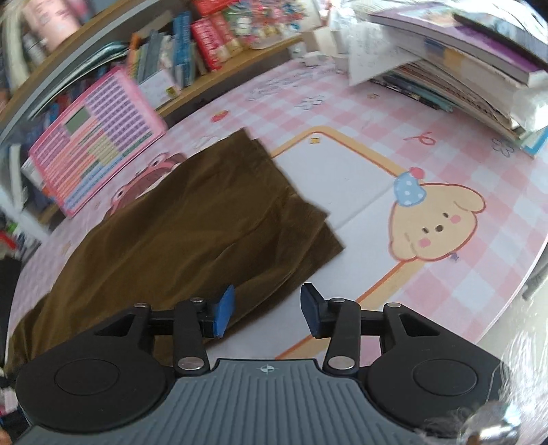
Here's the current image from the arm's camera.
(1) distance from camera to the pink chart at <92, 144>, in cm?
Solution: Approx. 45.3 centimeters
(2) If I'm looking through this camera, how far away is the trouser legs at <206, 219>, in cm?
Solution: Approx. 25.5 centimeters
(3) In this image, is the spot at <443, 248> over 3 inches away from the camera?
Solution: Yes
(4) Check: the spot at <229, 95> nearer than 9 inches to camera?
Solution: No
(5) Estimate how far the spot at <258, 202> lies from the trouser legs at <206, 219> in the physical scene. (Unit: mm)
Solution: Approx. 58 millimeters
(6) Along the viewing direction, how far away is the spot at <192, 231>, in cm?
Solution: Approx. 25.1 centimeters
